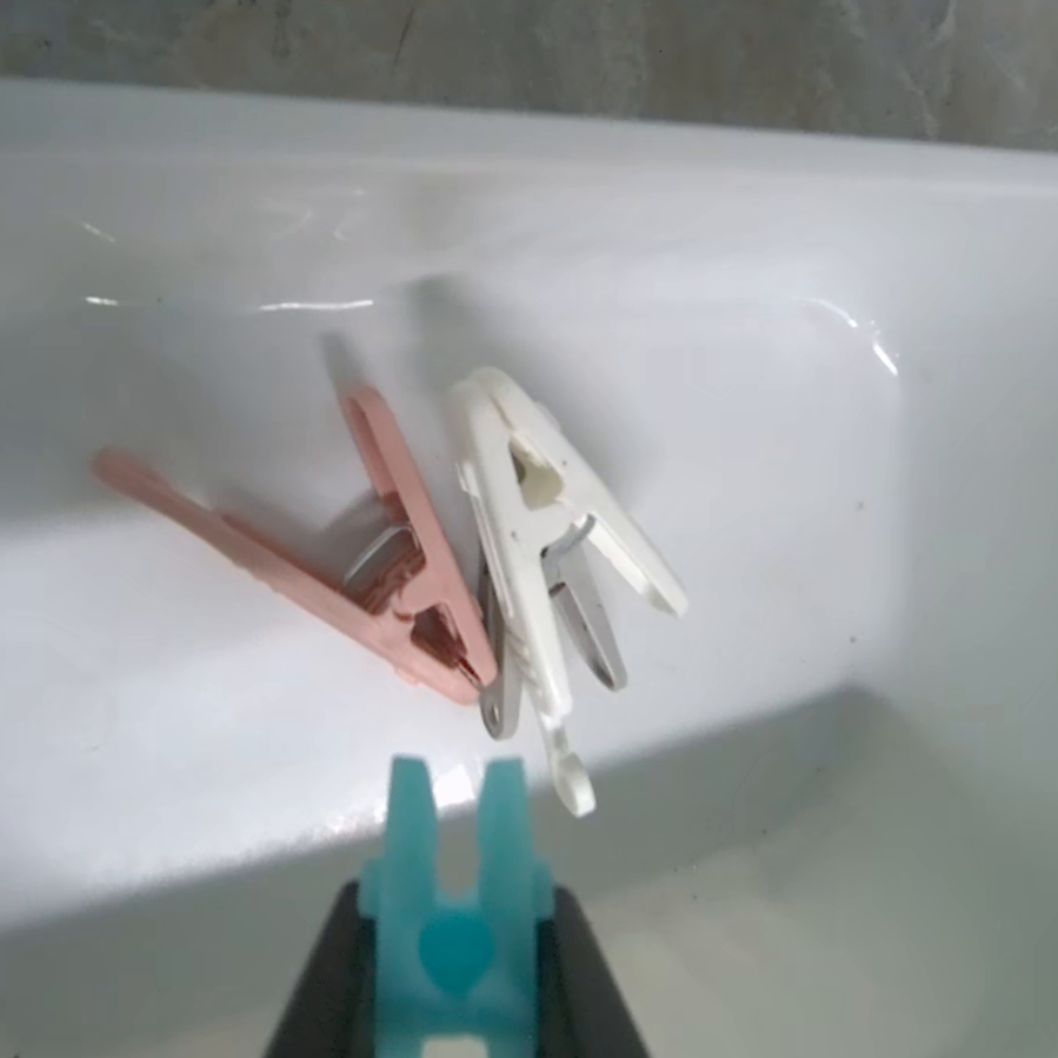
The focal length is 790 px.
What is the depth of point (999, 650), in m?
0.186
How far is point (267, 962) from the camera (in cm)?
15.9
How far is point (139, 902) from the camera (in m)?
0.148
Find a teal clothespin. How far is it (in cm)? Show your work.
Position in the image: (453, 952)
Edges: (374, 956), (537, 956)
Apparent size = 537 - 374 = 163 px
True size: about 1.6 cm
Depth = focal length * true size / apparent size = 790 * 1.6 / 163 = 7.8 cm
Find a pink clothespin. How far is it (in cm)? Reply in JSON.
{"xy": [406, 609], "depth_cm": 14.6}
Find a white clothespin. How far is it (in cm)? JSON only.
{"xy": [540, 496], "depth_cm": 14.6}
